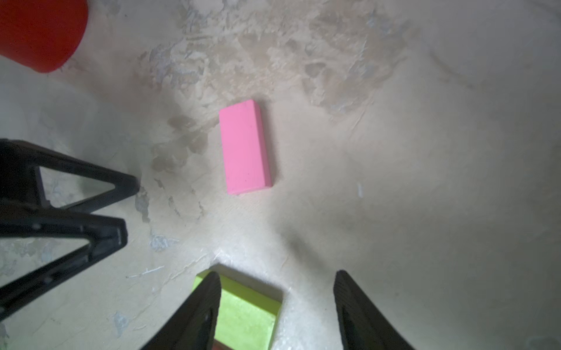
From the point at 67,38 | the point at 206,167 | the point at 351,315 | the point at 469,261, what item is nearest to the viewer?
the point at 351,315

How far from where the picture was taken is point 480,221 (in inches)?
4.42

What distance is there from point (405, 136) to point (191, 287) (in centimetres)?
18.4

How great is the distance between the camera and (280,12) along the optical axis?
6.42 inches

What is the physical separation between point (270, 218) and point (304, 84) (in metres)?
0.10

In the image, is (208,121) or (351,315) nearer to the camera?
(351,315)

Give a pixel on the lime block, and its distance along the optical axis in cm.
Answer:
[246,314], 12.4 cm

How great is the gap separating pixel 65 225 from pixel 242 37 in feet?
0.56

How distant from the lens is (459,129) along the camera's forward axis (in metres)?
0.12

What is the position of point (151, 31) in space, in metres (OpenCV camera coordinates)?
(-0.127, -0.133, 0.198)

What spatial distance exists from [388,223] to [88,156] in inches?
10.75

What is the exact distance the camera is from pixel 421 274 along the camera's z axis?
0.380ft

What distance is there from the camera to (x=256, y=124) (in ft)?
0.46

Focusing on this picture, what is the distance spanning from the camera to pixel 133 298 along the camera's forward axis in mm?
163

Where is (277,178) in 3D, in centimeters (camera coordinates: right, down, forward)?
(0.0, 0.3, 14.5)

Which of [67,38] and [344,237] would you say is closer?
[344,237]

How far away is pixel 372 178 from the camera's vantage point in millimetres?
129

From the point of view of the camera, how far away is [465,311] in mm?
109
